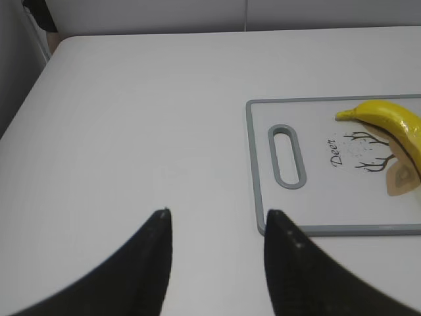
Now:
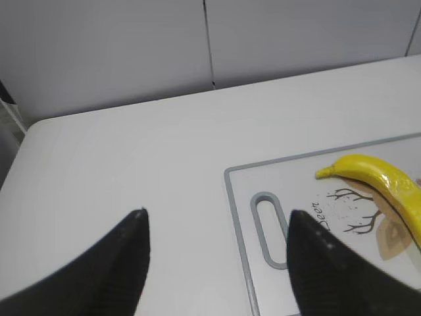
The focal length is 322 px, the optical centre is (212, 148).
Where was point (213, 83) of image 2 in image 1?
[245, 25]
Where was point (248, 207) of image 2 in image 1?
[266, 134]
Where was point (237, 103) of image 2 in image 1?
[267, 46]
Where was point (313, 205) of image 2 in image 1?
[329, 141]
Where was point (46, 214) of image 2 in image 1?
[72, 116]
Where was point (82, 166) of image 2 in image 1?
[109, 82]
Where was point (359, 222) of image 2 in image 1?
[372, 161]
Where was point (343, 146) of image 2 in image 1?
[367, 96]
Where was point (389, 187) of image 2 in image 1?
[408, 132]
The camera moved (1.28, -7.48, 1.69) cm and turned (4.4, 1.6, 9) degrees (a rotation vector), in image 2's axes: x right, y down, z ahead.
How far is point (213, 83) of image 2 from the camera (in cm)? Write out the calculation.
Same point in image 1: (245, 25)
Lens distortion: small
With the camera's turn undone = (245, 25) rotated by (-4.4, -1.6, -9) degrees = (218, 50)
Parallax in y = 50 - 83 = -33 px
Pixels from centre = 50 - 148 = -98 px
Depth = (focal length * move down - pixels from centre * move ahead) / parallax = (322 * (-7.48) - (-98) * 1.69) / (-33) = (-2408.56 - (-165.62)) / (-33) = -2242.94 / (-33) = 68.0 cm
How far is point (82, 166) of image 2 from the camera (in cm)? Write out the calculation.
Same point in image 1: (109, 82)
Lens distortion: small
With the camera's turn undone = (109, 82) rotated by (-4.4, -1.6, -9) degrees = (93, 124)
Parallax in y = 124 - 166 = -42 px
Pixels from centre = 124 - 148 = -24 px
Depth = (focal length * move down - pixels from centre * move ahead) / parallax = (322 * (-7.48) - (-24) * 1.69) / (-42) = (-2408.56 - (-40.56)) / (-42) = -2368 / (-42) = 56.4 cm
